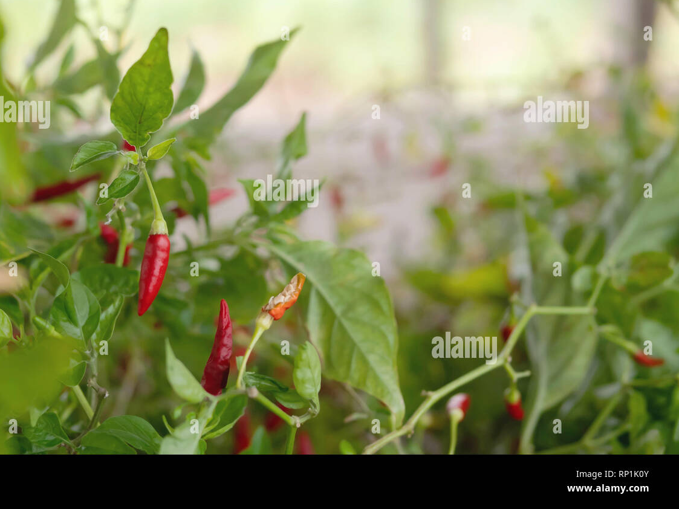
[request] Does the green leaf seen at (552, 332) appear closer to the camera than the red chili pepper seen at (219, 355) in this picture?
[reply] no
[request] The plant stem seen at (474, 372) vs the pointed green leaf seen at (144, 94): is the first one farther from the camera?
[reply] yes
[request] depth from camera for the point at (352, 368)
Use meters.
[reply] 0.297 meters
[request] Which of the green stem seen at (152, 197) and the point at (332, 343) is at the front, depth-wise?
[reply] the green stem seen at (152, 197)
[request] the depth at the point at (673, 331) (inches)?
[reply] 14.4 inches
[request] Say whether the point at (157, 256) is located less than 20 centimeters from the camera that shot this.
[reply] no
